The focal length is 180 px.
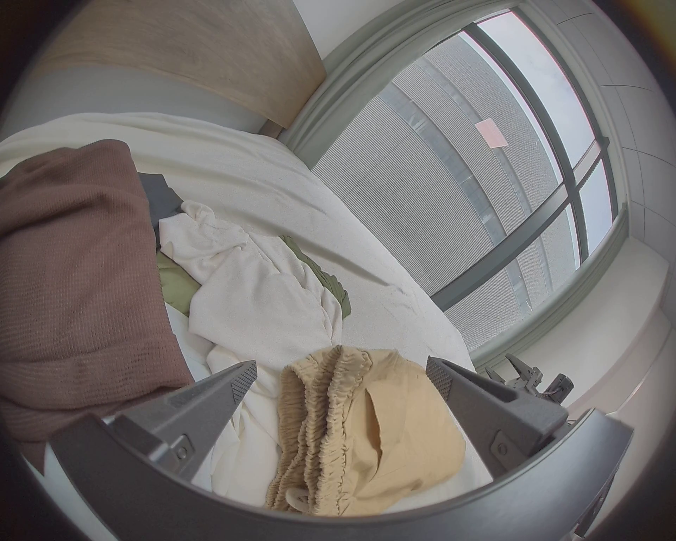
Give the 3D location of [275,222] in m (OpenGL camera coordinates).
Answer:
(-0.115, 0.091, -0.327)

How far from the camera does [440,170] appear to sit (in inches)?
38.70

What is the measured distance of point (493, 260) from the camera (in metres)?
1.085

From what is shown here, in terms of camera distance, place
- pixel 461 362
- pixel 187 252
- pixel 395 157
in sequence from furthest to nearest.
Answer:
pixel 395 157 > pixel 461 362 > pixel 187 252

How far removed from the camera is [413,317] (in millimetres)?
599

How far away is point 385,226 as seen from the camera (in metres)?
1.250

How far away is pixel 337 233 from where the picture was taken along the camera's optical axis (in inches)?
21.14

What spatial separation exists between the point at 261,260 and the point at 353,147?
111.8 cm

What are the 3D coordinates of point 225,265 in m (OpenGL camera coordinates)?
(-0.111, 0.005, -0.164)

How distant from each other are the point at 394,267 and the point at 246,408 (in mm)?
845

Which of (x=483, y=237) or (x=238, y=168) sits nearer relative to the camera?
(x=238, y=168)

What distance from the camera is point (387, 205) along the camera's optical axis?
1168mm

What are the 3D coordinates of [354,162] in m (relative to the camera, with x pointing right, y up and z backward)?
(0.107, 0.689, -1.053)

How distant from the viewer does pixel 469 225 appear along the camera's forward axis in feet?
3.595

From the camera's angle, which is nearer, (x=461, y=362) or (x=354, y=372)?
(x=354, y=372)

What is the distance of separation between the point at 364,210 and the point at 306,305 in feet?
3.707

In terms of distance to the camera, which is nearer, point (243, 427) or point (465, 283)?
point (243, 427)

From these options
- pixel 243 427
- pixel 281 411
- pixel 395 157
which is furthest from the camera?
pixel 395 157

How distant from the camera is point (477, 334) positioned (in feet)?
4.336

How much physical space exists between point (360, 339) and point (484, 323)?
1.607 metres

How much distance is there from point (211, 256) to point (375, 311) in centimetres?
35.2

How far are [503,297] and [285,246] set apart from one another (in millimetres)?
1726

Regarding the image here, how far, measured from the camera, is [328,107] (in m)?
0.751
